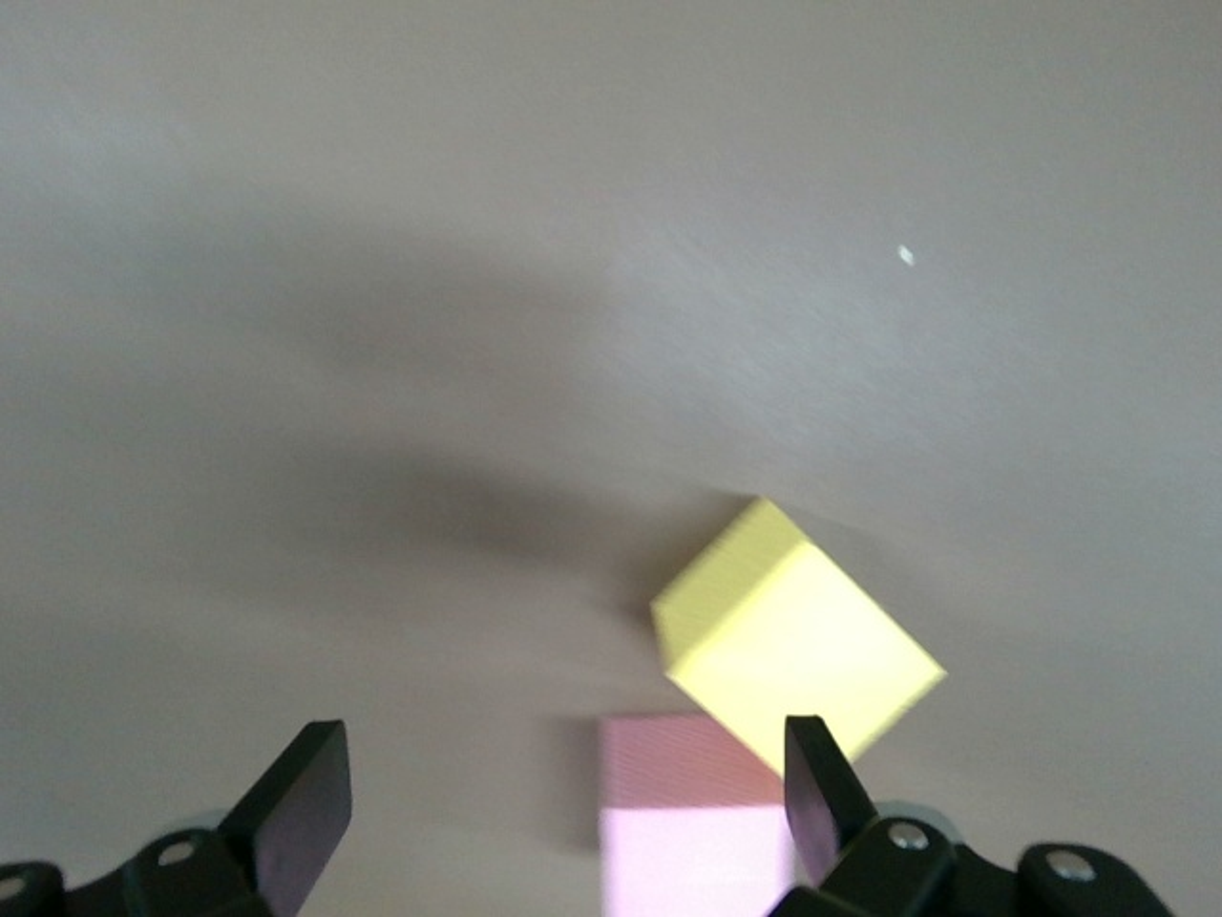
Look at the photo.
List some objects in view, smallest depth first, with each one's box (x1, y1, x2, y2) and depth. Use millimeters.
- yellow cube: [653, 499, 945, 774], 221 mm
- pink cube: [600, 714, 794, 917], 240 mm

